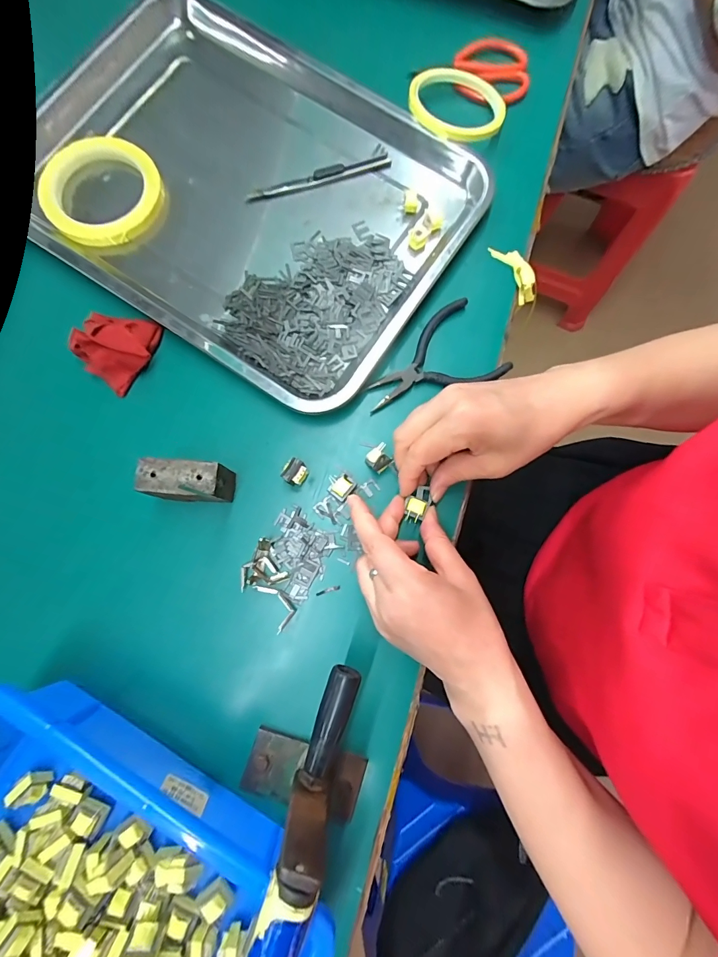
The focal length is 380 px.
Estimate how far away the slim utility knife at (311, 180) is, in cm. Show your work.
Edges: (246, 198), (390, 158)
Actual size parallel to the image plane ≈ 14.1 cm
Apparent size = √((390 − 246)² + (198 − 158)²) = 149 px
Depth = focal length × actual size / apparent size = 380 × 14.1 / 149 = 36.0 cm
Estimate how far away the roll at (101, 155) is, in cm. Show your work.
Edges: (36, 192), (165, 192)
Actual size parallel to the image plane ≈ 11.6 cm
Apparent size = 165 − 36 = 129 px
Depth = focal length × actual size / apparent size = 380 × 11.6 / 129 = 34.2 cm
